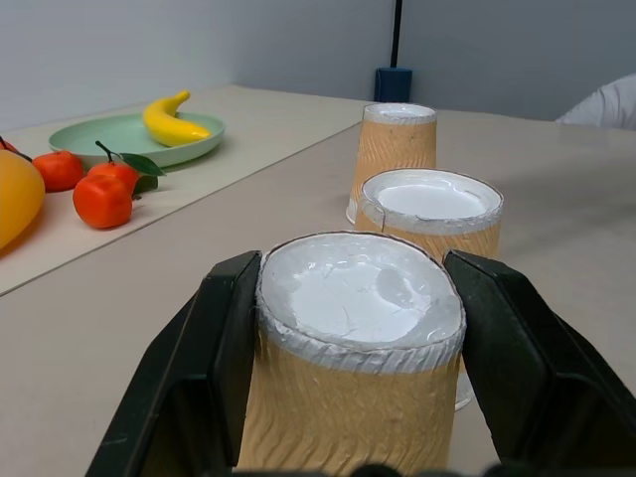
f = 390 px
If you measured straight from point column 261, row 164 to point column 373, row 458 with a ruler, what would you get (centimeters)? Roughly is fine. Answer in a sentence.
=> The real-world distance between point column 261, row 164 and point column 373, row 458 is approximately 38cm.
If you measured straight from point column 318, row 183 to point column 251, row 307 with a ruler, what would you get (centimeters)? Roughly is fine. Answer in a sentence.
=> The real-world distance between point column 318, row 183 and point column 251, row 307 is approximately 31cm.
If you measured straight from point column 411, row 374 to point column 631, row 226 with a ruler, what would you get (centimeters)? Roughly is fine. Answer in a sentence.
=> The real-world distance between point column 411, row 374 and point column 631, row 226 is approximately 33cm.
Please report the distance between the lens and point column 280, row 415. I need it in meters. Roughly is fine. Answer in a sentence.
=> Measured from the camera, point column 280, row 415 is 0.08m away.
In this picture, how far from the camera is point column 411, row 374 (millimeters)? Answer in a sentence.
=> Point column 411, row 374 lies at roughly 74mm from the camera.
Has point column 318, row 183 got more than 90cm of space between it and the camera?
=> no
